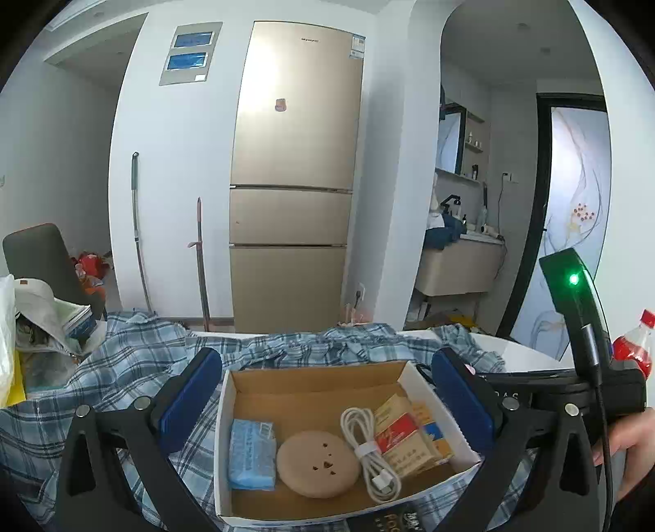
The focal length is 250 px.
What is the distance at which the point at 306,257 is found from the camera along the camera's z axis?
110.6cm

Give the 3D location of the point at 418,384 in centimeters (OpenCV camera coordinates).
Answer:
(11.7, 14.0, 28.9)

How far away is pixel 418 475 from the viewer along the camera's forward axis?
187mm

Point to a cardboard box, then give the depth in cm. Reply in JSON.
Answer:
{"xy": [311, 393], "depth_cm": 30.0}

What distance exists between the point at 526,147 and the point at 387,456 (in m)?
2.258

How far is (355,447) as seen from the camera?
0.206 metres

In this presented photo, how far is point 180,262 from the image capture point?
1413 millimetres

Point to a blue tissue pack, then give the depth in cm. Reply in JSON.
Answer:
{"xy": [251, 454], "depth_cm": 18.0}

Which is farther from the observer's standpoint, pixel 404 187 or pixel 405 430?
pixel 404 187

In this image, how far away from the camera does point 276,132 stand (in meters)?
0.876

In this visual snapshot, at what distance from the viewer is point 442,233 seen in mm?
1306

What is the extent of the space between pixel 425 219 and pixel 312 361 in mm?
1173

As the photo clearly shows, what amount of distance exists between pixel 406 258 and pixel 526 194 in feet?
4.073

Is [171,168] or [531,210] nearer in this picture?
[171,168]

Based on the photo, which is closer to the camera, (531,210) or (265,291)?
(265,291)

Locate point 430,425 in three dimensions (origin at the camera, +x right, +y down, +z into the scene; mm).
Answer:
(118, 172, 235)

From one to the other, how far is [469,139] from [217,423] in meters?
2.253

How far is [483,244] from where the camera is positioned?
1445 millimetres

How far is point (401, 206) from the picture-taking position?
1.225 metres

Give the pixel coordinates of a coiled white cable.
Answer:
(370,449)

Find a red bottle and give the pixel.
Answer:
(634, 348)

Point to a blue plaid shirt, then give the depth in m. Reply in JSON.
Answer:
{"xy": [136, 368], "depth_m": 0.245}
